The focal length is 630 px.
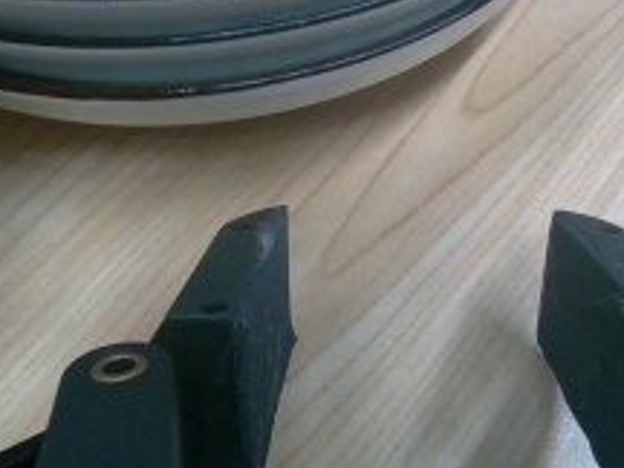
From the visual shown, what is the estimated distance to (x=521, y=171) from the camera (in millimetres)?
126

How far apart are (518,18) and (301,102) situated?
2.79 inches

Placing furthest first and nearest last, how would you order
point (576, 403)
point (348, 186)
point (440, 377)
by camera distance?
point (348, 186) → point (440, 377) → point (576, 403)

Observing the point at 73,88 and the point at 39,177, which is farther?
the point at 39,177

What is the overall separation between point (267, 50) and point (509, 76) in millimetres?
68

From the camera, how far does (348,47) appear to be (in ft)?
0.33

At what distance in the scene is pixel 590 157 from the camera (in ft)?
0.42

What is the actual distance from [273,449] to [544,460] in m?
0.04

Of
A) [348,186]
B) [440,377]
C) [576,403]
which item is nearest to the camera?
[576,403]

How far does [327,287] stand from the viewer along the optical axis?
11.5cm

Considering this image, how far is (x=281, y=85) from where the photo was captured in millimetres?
101

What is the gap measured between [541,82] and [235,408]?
105 millimetres

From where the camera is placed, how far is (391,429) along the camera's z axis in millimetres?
102

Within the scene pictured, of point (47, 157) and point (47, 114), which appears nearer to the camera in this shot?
point (47, 114)

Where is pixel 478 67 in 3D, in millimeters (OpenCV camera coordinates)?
(38, -38, 141)

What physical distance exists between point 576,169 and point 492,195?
0.064 feet

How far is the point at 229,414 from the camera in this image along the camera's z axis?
72 mm

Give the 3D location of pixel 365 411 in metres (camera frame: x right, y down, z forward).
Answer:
(0.009, 0.029, 0.103)

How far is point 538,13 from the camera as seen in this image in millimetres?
150

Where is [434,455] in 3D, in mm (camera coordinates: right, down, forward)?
(20, 36, 99)

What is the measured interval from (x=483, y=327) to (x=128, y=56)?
0.07 metres

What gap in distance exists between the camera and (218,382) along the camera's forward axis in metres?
0.07

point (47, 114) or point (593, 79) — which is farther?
point (593, 79)
